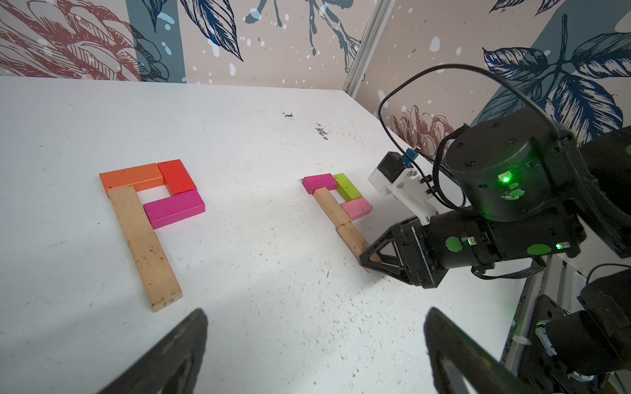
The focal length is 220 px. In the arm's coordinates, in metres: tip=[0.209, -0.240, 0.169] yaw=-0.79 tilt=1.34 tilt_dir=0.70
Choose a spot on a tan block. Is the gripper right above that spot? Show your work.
Tan block: pixel (163, 289)
Going straight down, the gripper lands at: (256, 392)
Offset right in the image ≈ -0.104 m
Offset up in the image ≈ 0.065 m
Image right, in the arm's axes = (cos(yaw), sin(yaw)) = (cos(-0.79), sin(-0.79)) = (0.704, -0.710)
Image up, in the arm's axes = (-sin(yaw), cos(yaw)) = (0.710, 0.704)
Move = offset right * image right + offset up * image up = -0.104 * (0.704, -0.710) + 0.065 * (0.710, 0.704) = (-0.027, 0.120) m
Target = tip + move = (0.209, -0.240) + (-0.027, 0.120) = (0.182, -0.120) m
Distance to move = sqrt((-0.027)^2 + 0.120^2) = 0.123 m
Lined up (within 0.02 m)? 0.123 >= 0.02, so no
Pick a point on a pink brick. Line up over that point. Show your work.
Pink brick: pixel (314, 182)
Going straight down, the gripper lands at: (256, 392)
Offset right in the image ≈ 0.048 m
Offset up in the image ≈ 0.267 m
Image right, in the arm's axes = (cos(yaw), sin(yaw)) = (cos(-0.79), sin(-0.79)) = (0.704, -0.710)
Image up, in the arm's axes = (-sin(yaw), cos(yaw)) = (0.710, 0.704)
Move = offset right * image right + offset up * image up = 0.048 * (0.704, -0.710) + 0.267 * (0.710, 0.704) = (0.223, 0.154) m
Target = tip + move = (0.209, -0.240) + (0.223, 0.154) = (0.432, -0.086) m
Distance to move = sqrt(0.223^2 + 0.154^2) = 0.271 m
Lined up to begin with (within 0.02 m)? 0.271 >= 0.02, so no
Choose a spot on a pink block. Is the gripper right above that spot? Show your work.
Pink block: pixel (182, 206)
Going straight down, the gripper lands at: (256, 392)
Offset right in the image ≈ -0.125 m
Offset up in the image ≈ 0.161 m
Image right, in the arm's axes = (cos(yaw), sin(yaw)) = (cos(-0.79), sin(-0.79)) = (0.704, -0.710)
Image up, in the arm's axes = (-sin(yaw), cos(yaw)) = (0.710, 0.704)
Move = offset right * image right + offset up * image up = -0.125 * (0.704, -0.710) + 0.161 * (0.710, 0.704) = (0.026, 0.202) m
Target = tip + move = (0.209, -0.240) + (0.026, 0.202) = (0.235, -0.038) m
Distance to move = sqrt(0.026^2 + 0.202^2) = 0.204 m
Lined up (within 0.02 m)? 0.204 >= 0.02, so no
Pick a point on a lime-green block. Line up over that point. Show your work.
Lime-green block: pixel (347, 189)
Going straight down, the gripper lands at: (256, 392)
Offset right in the image ≈ 0.113 m
Offset up in the image ≈ 0.274 m
Image right, in the arm's axes = (cos(yaw), sin(yaw)) = (cos(-0.79), sin(-0.79)) = (0.704, -0.710)
Image up, in the arm's axes = (-sin(yaw), cos(yaw)) = (0.710, 0.704)
Move = offset right * image right + offset up * image up = 0.113 * (0.704, -0.710) + 0.274 * (0.710, 0.704) = (0.274, 0.113) m
Target = tip + move = (0.209, -0.240) + (0.274, 0.113) = (0.483, -0.127) m
Distance to move = sqrt(0.274^2 + 0.113^2) = 0.296 m
Lined up to begin with (within 0.02 m)? 0.296 >= 0.02, so no
